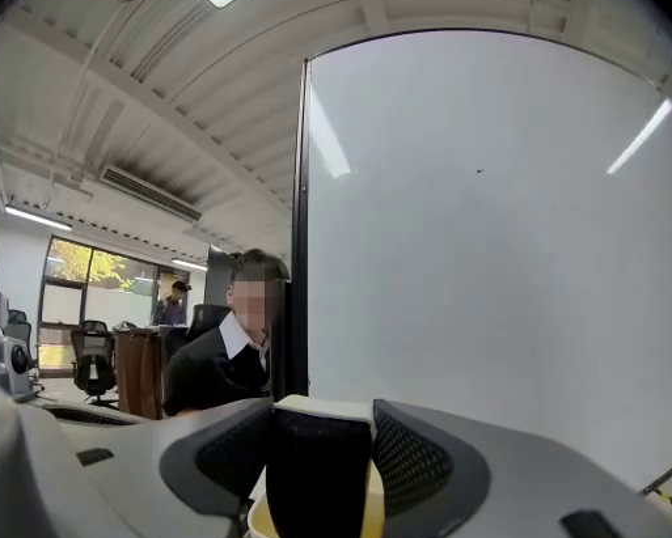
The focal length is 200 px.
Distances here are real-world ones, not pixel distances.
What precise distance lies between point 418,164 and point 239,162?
256.6cm

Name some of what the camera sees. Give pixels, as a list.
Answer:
- eraser [318,488]

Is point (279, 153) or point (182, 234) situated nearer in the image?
point (279, 153)

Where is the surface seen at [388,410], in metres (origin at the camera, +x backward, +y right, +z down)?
(-0.082, 0.027, 0.069)

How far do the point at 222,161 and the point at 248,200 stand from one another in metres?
0.946

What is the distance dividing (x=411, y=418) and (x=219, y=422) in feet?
0.269

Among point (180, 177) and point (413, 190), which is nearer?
point (413, 190)

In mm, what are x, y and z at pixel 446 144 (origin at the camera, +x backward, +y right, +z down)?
(-202, 129, -147)

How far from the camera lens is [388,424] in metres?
0.076

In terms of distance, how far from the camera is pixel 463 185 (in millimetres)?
184

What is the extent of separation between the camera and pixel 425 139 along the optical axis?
21.3 cm

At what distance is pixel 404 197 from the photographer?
0.201 meters

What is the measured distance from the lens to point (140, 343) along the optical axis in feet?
2.982

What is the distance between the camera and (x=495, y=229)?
16.3 cm

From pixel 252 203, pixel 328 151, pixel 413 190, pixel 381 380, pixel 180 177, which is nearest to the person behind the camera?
pixel 381 380

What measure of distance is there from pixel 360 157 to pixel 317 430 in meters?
0.271

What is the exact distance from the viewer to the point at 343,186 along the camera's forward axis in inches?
9.02

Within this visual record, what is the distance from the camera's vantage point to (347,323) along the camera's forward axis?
0.604 ft
